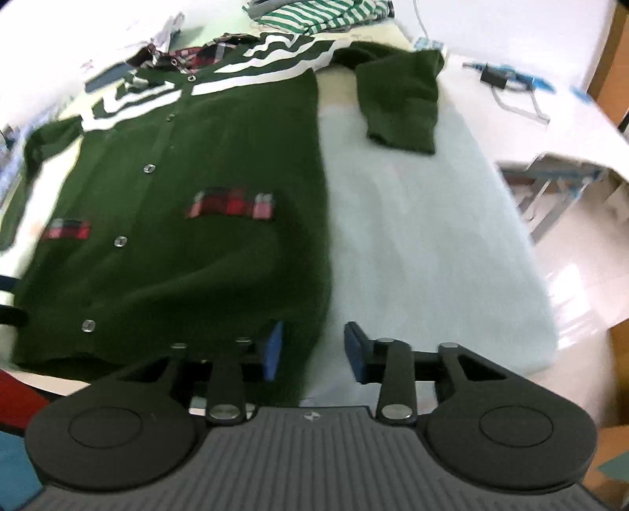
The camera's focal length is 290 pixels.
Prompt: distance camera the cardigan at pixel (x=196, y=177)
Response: 235 millimeters

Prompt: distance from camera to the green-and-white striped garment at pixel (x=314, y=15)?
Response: 402 millimeters

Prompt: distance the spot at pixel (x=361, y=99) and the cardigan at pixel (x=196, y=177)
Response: 179 millimeters

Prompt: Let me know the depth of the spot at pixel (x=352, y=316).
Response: 173 millimeters

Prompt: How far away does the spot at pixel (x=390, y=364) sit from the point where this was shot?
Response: 77 millimeters

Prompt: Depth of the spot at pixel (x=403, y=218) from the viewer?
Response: 206 millimeters

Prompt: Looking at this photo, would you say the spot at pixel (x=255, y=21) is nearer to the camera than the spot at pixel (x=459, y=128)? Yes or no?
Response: No

